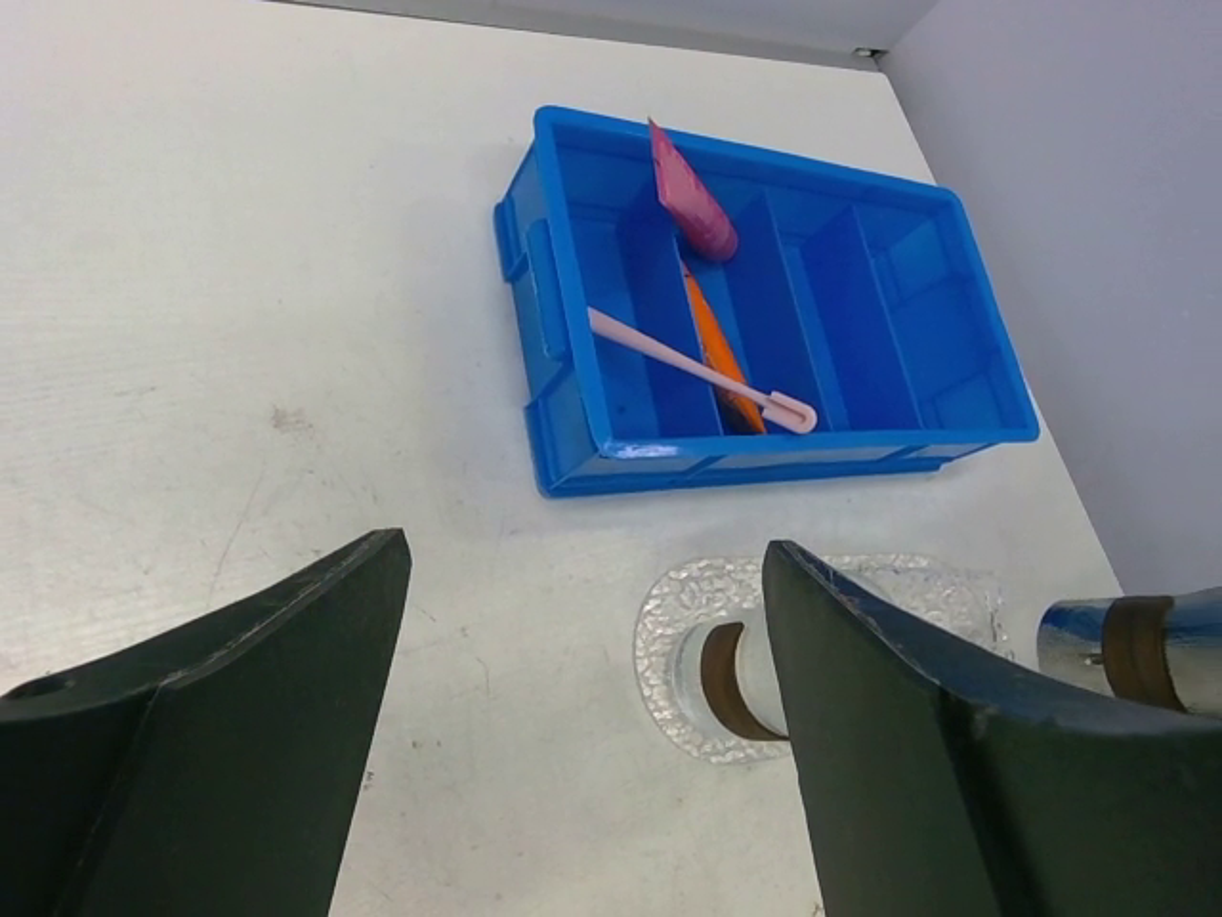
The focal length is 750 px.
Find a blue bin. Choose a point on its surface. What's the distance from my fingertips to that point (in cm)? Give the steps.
Where the fingertips would meet: at (581, 553), depth: about 14.9 cm
Blue bin: at (854, 306), depth: about 53.2 cm
Forward = object depth - fingertip depth = 53.2 - 14.9 = 38.3 cm
Right of the fingertips: about 18.1 cm
Down from the fingertips: about -13.1 cm
Total distance = sqrt(forward^2 + right^2 + down^2) = sqrt(38.3^2 + 18.1^2 + (-13.1)^2) = 44.3 cm
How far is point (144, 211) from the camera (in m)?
0.369
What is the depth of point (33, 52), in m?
0.369
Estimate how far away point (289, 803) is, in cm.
9.7
